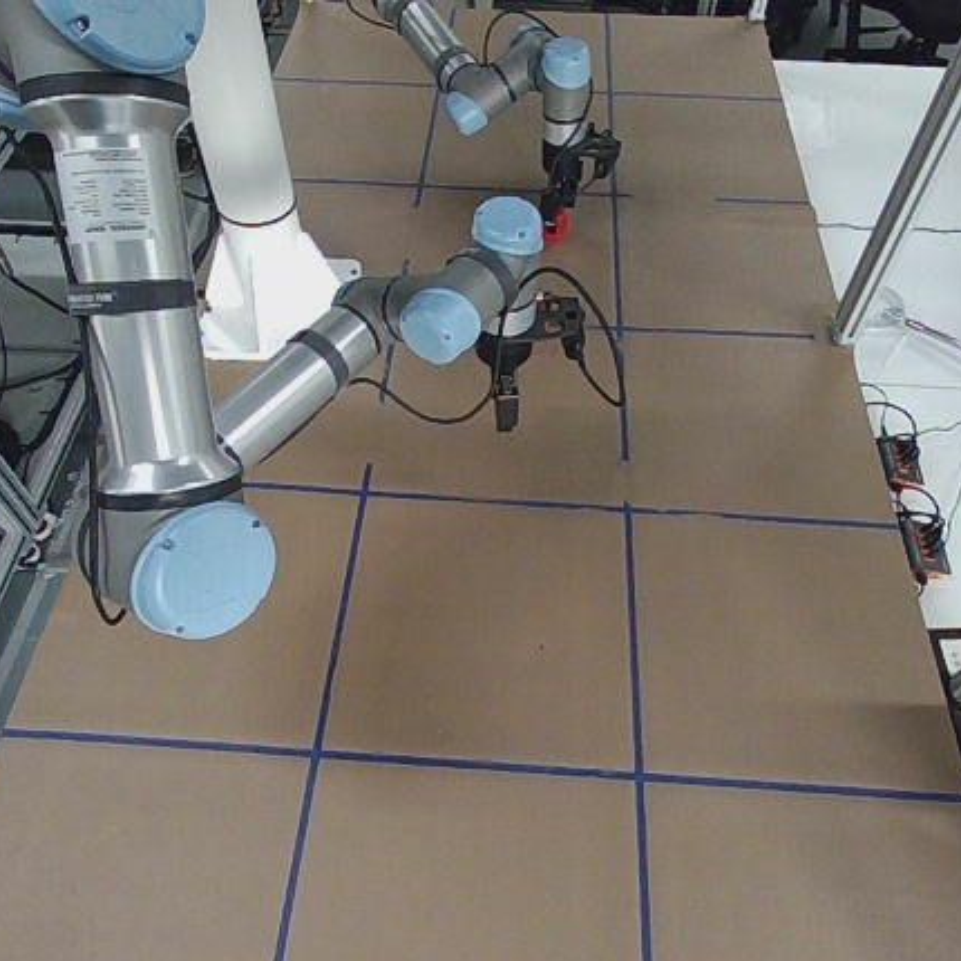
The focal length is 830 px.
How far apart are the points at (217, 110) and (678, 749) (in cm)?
104.4
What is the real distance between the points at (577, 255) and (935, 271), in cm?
77.2
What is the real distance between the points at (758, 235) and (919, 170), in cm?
46.4
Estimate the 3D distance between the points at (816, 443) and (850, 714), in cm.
45.3
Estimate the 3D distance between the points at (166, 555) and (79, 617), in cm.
59.8
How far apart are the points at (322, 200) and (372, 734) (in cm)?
115.0
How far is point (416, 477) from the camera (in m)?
1.27
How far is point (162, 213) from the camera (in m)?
0.60
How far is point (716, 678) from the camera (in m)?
1.08
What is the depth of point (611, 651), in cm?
110.1
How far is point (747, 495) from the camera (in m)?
1.26
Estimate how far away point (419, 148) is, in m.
1.79
